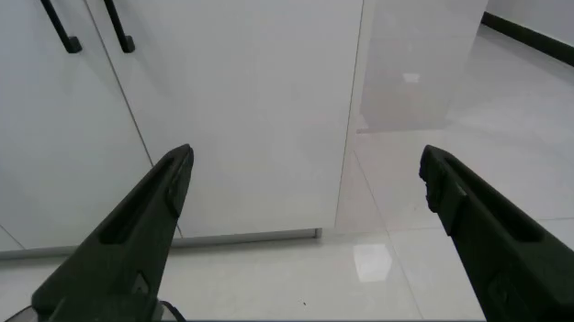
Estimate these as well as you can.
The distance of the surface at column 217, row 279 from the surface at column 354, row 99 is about 570 mm.
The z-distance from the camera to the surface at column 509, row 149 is 1105 mm.
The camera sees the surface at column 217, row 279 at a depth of 773 mm.
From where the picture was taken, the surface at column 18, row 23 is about 416 mm away.
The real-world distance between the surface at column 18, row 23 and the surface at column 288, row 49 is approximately 384 mm.
